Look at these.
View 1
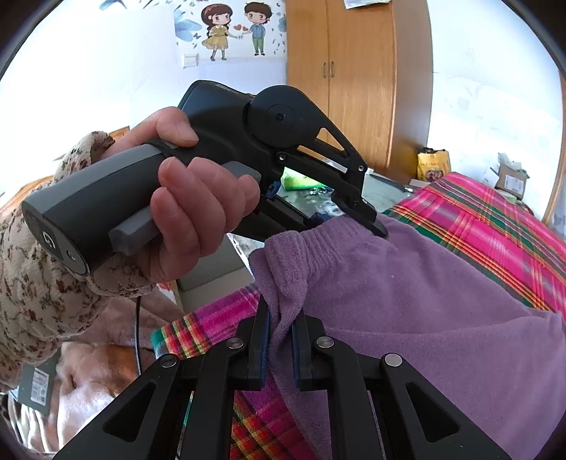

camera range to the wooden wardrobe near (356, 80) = 77cm.
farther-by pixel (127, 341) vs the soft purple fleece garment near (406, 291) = 21cm.
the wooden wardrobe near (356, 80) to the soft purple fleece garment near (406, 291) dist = 105cm.
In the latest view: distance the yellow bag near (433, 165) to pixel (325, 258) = 127cm.
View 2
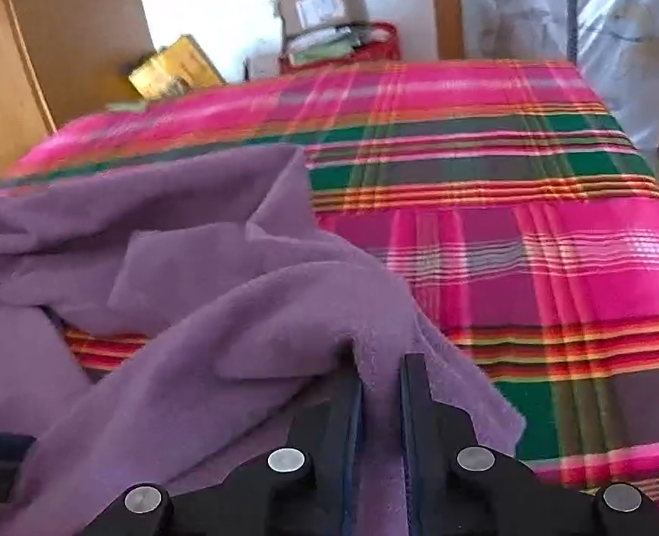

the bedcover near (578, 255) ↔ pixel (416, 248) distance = 9cm.
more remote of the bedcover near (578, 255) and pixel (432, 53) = Pixel (432, 53).
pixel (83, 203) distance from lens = 28cm.
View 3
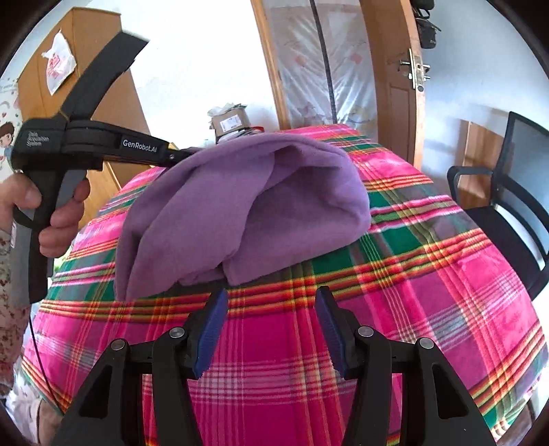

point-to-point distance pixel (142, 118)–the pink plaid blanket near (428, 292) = 174cm.
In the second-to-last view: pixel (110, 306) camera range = 25cm.
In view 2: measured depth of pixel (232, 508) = 7cm.
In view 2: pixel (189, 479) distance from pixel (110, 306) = 14cm.
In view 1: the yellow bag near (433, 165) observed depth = 97cm.
